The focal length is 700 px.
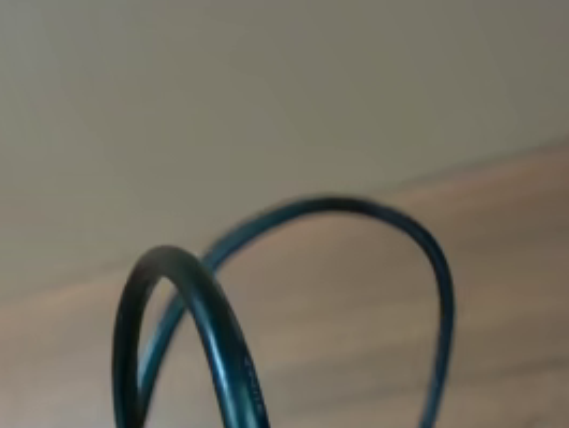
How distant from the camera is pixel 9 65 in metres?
0.61

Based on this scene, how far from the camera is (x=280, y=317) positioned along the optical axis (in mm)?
635

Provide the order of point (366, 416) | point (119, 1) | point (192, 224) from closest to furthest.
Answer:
1. point (366, 416)
2. point (119, 1)
3. point (192, 224)

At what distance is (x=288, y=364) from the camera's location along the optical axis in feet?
1.95

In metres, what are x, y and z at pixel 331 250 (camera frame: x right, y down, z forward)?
(0.045, 0.036, 0.672)

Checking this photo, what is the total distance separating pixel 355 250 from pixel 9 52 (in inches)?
13.96

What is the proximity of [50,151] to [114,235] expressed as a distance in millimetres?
121

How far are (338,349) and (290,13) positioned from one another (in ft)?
0.91

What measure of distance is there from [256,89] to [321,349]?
0.23 meters

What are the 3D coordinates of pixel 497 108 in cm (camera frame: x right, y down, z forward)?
(18.9, -9.3, 63.6)

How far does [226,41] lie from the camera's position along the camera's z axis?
1.940 feet

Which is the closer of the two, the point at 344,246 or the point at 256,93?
the point at 256,93

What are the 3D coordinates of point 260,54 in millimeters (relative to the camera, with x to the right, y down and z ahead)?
(-21, -134, 601)

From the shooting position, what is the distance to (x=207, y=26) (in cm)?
58.2

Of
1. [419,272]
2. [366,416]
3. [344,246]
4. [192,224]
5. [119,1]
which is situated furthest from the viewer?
[192,224]

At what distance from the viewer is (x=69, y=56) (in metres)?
0.60

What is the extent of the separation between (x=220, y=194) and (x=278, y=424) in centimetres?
25.1

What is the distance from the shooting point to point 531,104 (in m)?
0.63

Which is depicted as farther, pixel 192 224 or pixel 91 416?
pixel 192 224

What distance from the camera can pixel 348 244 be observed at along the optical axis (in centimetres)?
67.1

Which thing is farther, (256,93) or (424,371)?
(256,93)

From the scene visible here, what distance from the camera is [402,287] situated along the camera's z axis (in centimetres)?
60.6

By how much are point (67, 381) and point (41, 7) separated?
35.4 cm
